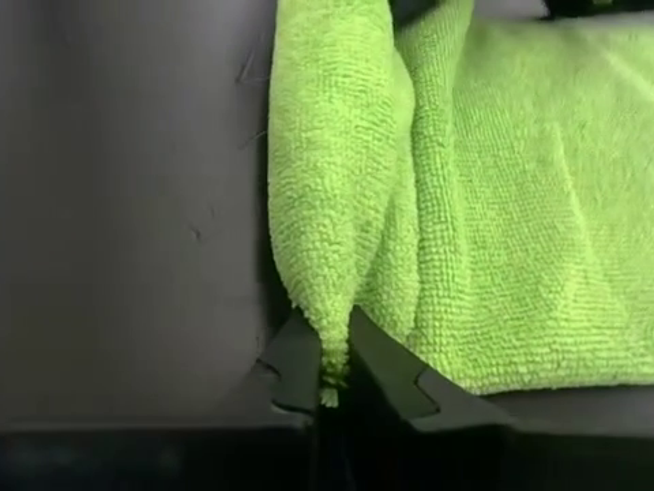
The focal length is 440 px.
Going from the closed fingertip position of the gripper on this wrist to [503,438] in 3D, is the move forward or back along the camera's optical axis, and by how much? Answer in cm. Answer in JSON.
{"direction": "back", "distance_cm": 7.1}

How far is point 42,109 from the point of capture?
0.119 metres

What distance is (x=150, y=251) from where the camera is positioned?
0.360 ft

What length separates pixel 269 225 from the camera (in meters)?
0.121

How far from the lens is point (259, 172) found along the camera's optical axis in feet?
0.420

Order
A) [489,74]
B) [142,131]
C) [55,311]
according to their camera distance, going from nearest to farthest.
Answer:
[55,311] < [142,131] < [489,74]

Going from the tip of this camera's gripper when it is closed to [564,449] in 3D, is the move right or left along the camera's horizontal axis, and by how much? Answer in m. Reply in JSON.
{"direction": "right", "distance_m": 0.018}

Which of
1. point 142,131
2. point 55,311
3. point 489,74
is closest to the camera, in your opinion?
point 55,311

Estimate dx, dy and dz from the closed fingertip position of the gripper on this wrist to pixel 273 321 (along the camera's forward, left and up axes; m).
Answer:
(0.001, 0.015, 0.000)

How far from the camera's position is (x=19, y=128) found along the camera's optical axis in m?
0.114

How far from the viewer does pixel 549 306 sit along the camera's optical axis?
127 millimetres

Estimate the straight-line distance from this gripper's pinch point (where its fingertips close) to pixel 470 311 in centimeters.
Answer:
3.9

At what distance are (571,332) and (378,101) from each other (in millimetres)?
81

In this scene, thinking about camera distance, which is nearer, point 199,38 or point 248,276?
point 248,276

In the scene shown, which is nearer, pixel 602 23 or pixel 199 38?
pixel 199 38

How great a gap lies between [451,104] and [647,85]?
0.296ft

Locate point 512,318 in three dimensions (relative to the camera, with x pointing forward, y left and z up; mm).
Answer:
(124, -50, -20)

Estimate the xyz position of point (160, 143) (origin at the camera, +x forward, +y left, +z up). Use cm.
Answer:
(12.4, 4.8, 2.9)

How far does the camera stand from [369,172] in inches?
4.50

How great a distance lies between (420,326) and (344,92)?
0.064 m

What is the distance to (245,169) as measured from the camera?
12.7 centimetres

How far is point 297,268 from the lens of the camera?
0.102 metres

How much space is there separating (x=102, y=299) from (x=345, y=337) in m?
0.059

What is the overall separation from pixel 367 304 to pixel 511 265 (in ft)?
0.154

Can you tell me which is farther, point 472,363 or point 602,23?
point 602,23

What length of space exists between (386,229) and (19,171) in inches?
3.88

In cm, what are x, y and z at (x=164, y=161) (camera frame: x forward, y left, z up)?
(12.2, 4.6, 2.4)
